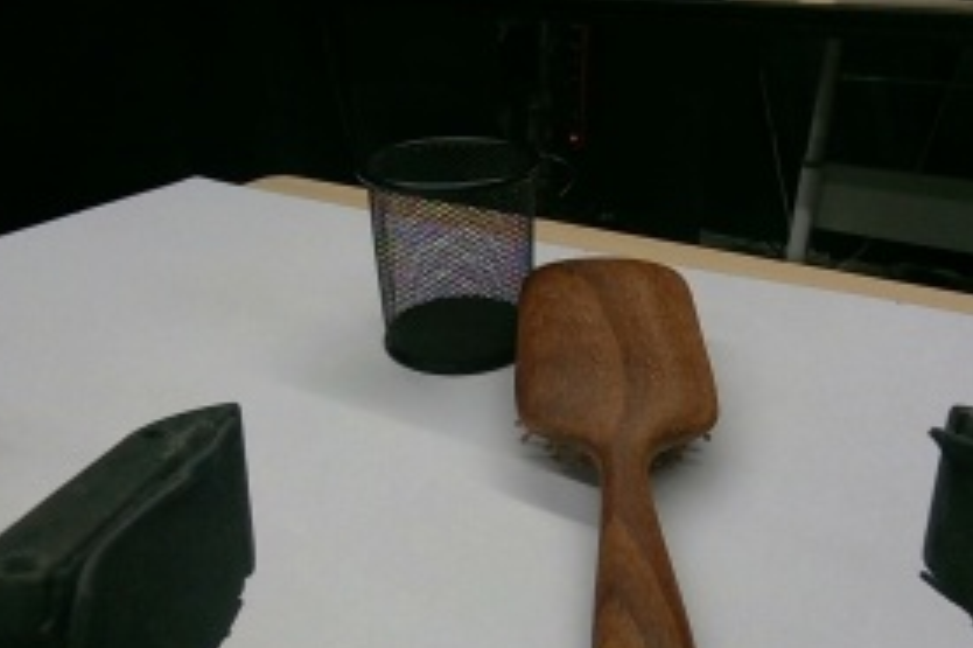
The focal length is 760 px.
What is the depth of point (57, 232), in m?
0.58
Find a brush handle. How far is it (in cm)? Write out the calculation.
Pixel: (642, 628)
Edge pixels: (596, 599), (676, 589)
Apparent size = sqrt((676 - 596)**2 + (599 - 589)**2) = 81 px
Physical size ~ 2.4 cm
Distance from the camera = focal length * physical size / apparent size = 760 * 2.4 / 81 = 22.5 cm
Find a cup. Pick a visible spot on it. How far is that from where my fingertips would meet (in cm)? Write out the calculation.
Where the fingertips would meet: pixel (580, 432), depth ~ 11.2 cm
Cup: pixel (453, 187), depth ~ 33.4 cm
Forward = object depth - fingertip depth = 33.4 - 11.2 = 22.2 cm
Right of the fingertips ~ -3.8 cm
Down from the fingertips ~ -9.4 cm
Distance = sqrt(forward**2 + right**2 + down**2) = sqrt(22.2**2 + (-3.8)**2 + (-9.4)**2) = 24.4 cm
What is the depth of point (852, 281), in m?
0.53
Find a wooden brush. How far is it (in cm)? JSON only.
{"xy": [617, 397], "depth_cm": 29.4}
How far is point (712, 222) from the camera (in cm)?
205.3
